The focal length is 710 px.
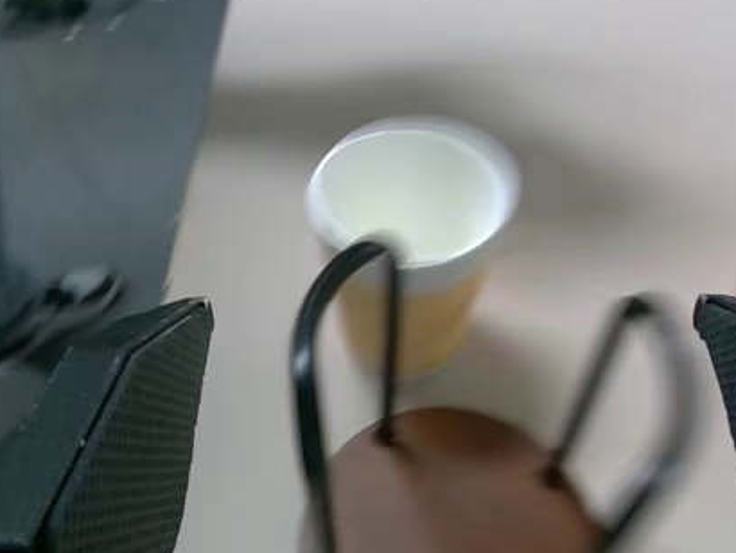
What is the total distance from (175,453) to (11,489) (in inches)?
1.07

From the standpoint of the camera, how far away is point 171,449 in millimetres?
86

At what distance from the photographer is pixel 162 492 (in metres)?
0.082

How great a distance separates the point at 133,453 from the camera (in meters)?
0.073

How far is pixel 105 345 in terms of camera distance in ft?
0.259

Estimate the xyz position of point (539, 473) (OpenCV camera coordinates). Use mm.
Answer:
(60, 69, 249)

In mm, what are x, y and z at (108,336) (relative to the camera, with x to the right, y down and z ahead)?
(-30, 7, 81)

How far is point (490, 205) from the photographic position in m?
0.257

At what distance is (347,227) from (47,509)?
218mm

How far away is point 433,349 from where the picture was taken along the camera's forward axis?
28.2 centimetres

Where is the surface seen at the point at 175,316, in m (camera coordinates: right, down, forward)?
(-0.024, 0.005, 0.090)

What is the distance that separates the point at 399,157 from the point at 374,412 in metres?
0.102

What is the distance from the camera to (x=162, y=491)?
82mm

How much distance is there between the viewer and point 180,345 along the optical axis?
8.9 cm

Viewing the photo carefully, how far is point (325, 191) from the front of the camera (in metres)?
0.262
